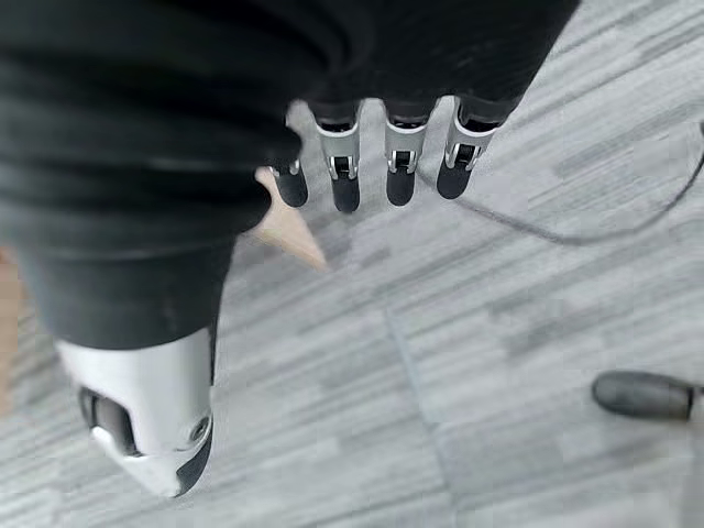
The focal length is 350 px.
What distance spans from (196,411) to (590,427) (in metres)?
0.636

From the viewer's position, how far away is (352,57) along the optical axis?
6.5cm

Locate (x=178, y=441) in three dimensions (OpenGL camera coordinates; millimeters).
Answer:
(-34, -35, -75)

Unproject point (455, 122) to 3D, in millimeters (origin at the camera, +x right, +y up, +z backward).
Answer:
(43, 56, -125)

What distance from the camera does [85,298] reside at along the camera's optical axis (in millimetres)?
51

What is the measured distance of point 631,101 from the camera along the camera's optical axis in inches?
22.99

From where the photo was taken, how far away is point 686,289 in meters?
0.507

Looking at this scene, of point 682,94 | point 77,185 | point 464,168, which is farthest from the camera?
point 682,94

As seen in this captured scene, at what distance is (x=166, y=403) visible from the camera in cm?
6.6

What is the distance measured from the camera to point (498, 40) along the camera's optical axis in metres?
0.069

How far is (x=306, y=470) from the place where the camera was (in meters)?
0.650

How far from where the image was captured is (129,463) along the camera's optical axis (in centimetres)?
7.8

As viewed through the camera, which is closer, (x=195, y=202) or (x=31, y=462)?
(x=195, y=202)

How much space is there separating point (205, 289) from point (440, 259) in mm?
625

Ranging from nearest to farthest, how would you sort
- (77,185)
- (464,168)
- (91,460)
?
(77,185) → (464,168) → (91,460)

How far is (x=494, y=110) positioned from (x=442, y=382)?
56.2 centimetres

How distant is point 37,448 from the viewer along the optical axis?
91.3cm

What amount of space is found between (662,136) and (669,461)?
0.498 m

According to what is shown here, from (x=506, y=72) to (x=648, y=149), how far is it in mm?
691

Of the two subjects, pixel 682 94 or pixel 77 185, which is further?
pixel 682 94

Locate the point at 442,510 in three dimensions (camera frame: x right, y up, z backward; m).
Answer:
(0.172, -0.374, -0.561)

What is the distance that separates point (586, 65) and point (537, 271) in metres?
0.391

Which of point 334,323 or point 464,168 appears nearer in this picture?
point 464,168
